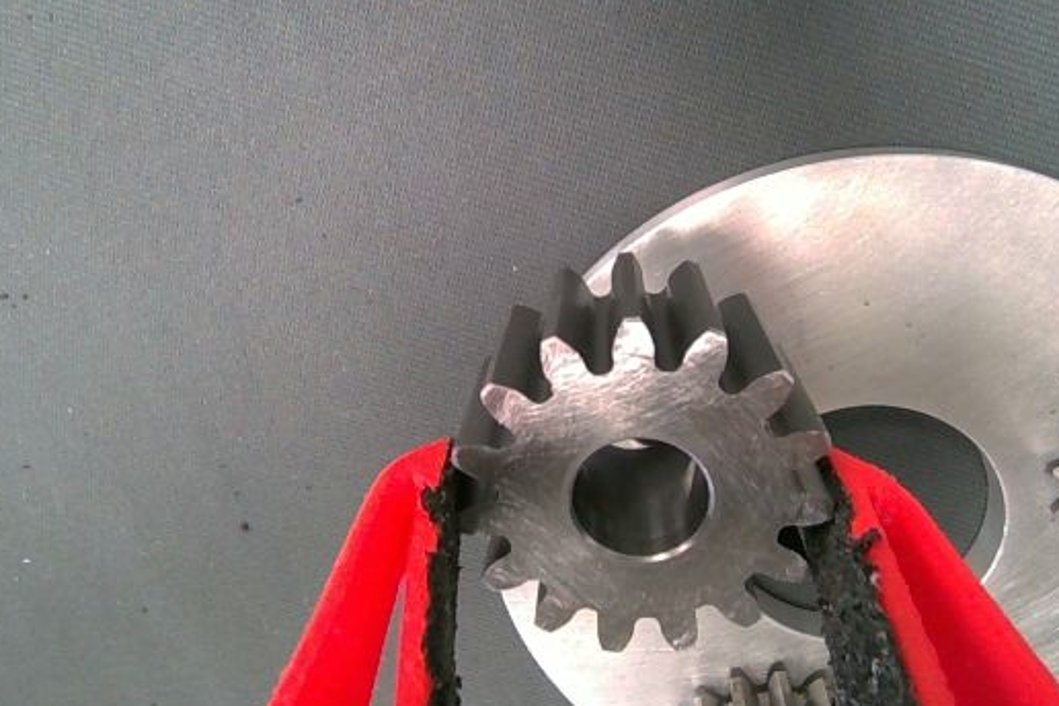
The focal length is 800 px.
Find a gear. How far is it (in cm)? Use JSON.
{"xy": [674, 390], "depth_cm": 8.2}
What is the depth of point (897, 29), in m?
0.121
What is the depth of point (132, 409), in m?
0.151
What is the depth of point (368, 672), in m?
0.069
